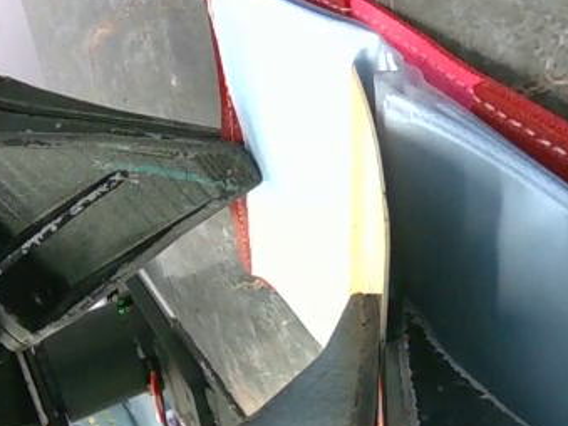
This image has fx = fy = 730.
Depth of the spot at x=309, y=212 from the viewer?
I'd say 17.9 centimeters.

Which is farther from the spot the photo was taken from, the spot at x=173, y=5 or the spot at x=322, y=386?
The spot at x=173, y=5 is further.

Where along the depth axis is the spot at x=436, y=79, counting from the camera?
The spot at x=436, y=79 sits about 12.3 centimeters away.

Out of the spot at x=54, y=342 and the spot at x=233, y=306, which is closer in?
The spot at x=233, y=306, I think.

